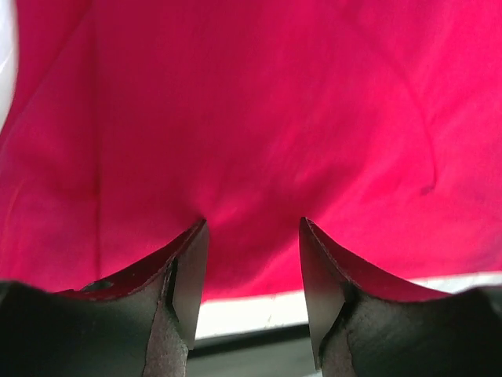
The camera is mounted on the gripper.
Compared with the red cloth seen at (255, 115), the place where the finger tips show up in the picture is lower.
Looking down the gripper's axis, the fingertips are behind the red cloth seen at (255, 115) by 0.03m.
